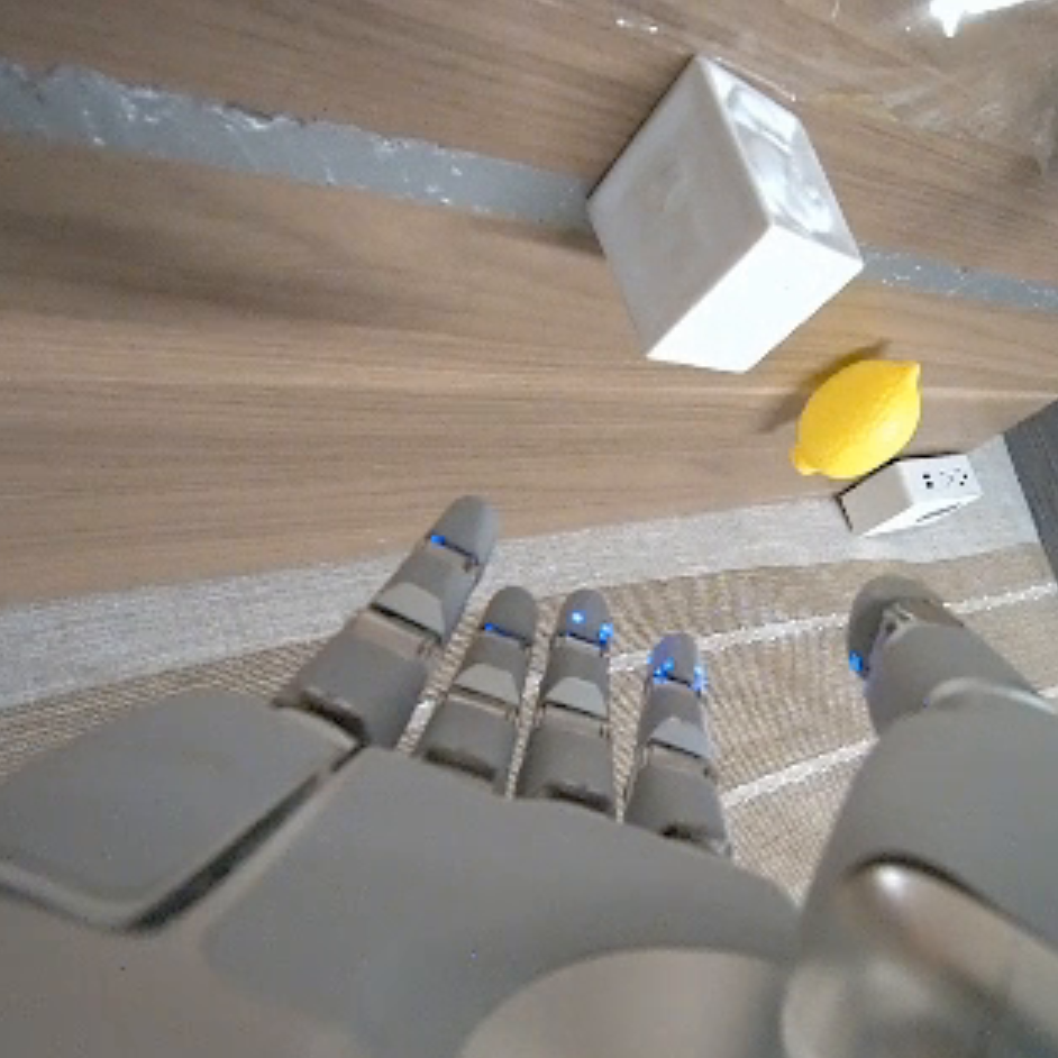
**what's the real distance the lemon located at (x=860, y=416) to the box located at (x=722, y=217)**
The distance is about 251mm.

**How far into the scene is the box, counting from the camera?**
Roughly 206mm.

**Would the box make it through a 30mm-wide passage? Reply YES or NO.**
NO

